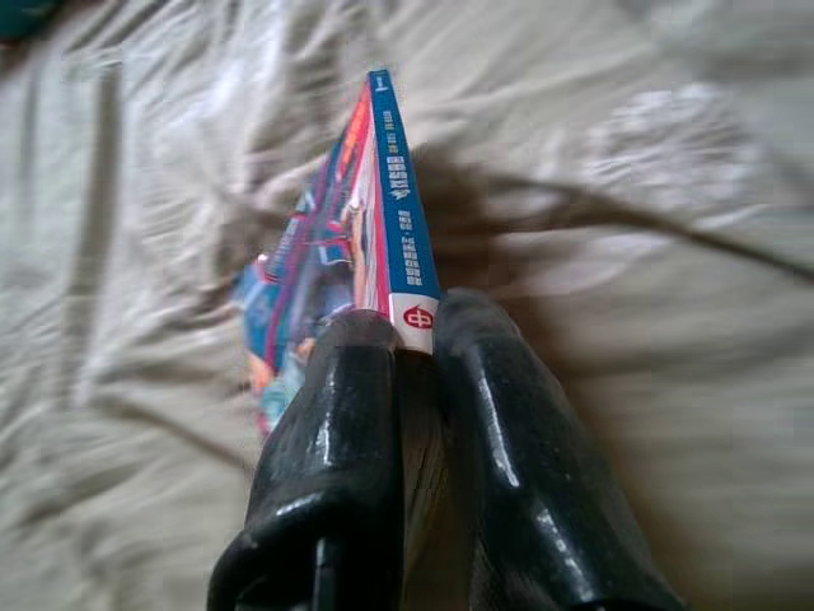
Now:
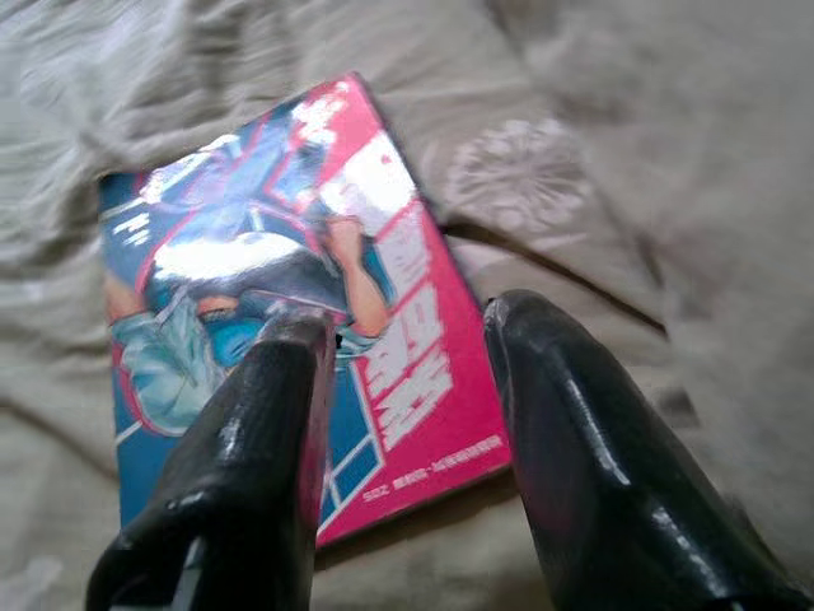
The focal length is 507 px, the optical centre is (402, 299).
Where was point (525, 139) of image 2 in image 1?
[666, 110]
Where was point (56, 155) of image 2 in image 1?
[196, 210]
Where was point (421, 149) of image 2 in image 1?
[543, 140]
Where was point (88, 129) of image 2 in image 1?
[217, 181]
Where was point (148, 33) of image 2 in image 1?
[253, 80]
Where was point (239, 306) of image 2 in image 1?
hidden
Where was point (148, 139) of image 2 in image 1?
[272, 180]
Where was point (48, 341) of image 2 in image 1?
[221, 381]
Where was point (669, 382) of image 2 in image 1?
out of view
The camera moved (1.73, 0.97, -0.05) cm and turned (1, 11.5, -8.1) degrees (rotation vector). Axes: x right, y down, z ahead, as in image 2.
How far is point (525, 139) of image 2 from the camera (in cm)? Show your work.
Match in image 1: (666, 110)
Lens distortion: small
With the camera's turn undone = (666, 110) rotated by (-1, -11.5, 8.1) degrees = (567, 164)
Disparity in x = 567 - 525 = 42 px
Pixels from centre = 567 - 402 = 165 px
Depth = (focal length * move right - pixels from centre * move ahead) / disparity = (507 * 1.73 - 165 * (-0.05)) / 42 = (877.11 - (-8.25)) / 42 = 885.36 / 42 = 21.1 cm
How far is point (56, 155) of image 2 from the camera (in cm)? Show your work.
Match in image 1: (196, 210)
Lens distortion: small
With the camera's turn undone = (196, 210) rotated by (-1, -11.5, 8.1) degrees = (83, 171)
Disparity in x = 83 - 56 = 27 px
Pixels from centre = 83 - 402 = -319 px
Depth = (focal length * move right - pixels from centre * move ahead) / disparity = (507 * 1.73 - (-319) * (-0.05)) / 27 = (877.11 - 15.95) / 27 = 861.16 / 27 = 31.9 cm
